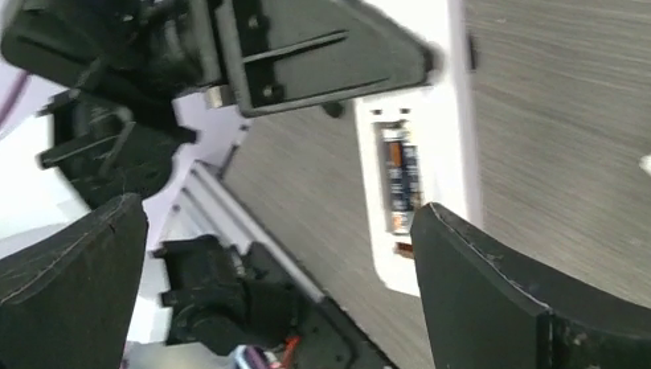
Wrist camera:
Tell me how far into the scene pixel (322,277) sits, measured from the camera.
(A) 84.6 centimeters
(B) 56.3 centimeters
Answer: B
Tell me how far into the scene pixel (192,271) sits, measured from the camera.
(A) 89.1 centimeters
(B) 48.5 centimeters
(C) 301.0 centimeters
(D) 163.8 centimeters
Answer: B
Tell me how far into the scene pixel (234,203) sits, measured from the camera.
(A) 159.2 centimeters
(B) 47.1 centimeters
(C) 70.7 centimeters
(D) 106.1 centimeters
Answer: C
